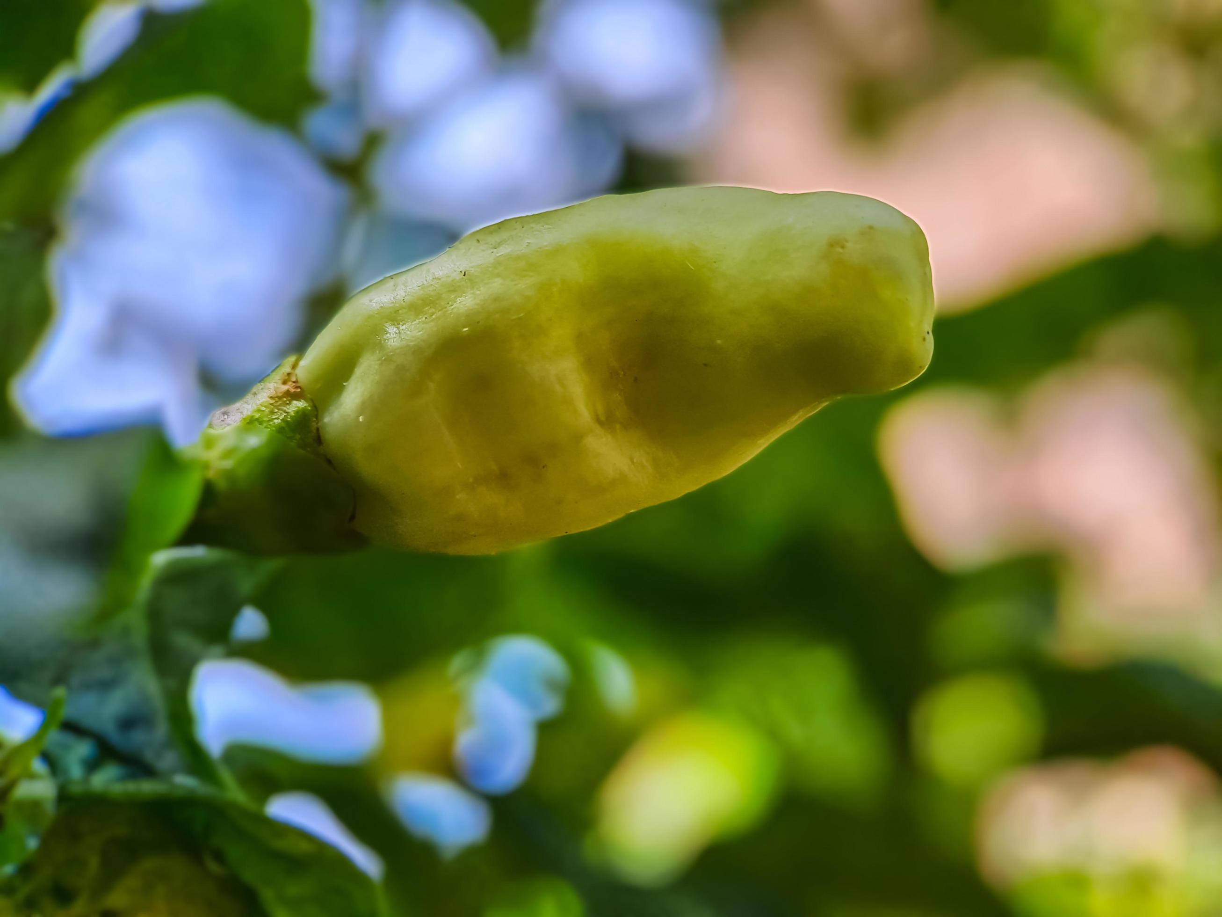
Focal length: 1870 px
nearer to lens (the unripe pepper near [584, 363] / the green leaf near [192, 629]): unripe pepper
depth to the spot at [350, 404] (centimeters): 9.7
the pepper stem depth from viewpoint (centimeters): 10.1
